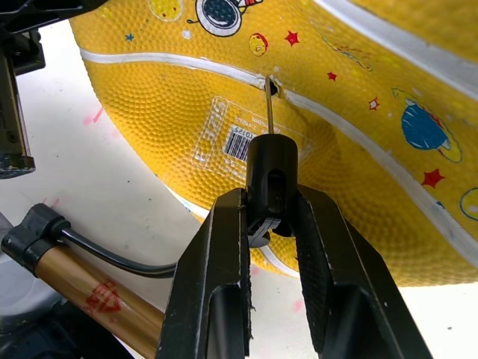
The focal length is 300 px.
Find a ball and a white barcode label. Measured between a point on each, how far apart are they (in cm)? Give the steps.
Ball: pixel (358, 143), depth ≈ 9.8 cm
White barcode label: pixel (240, 143), depth ≈ 13.2 cm
Gap across the image ≈ 3.9 cm
Depth gap = 13.2 - 9.8 = 3.4 cm
Total distance = sqrt(gap across the image^2 + depth gap^2) = sqrt(3.9^2 + 3.4^2) = 5.2 cm
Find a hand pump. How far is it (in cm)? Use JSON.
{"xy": [83, 287], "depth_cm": 23.3}
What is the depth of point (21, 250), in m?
0.241
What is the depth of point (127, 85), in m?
0.132
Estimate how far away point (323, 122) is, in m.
0.109
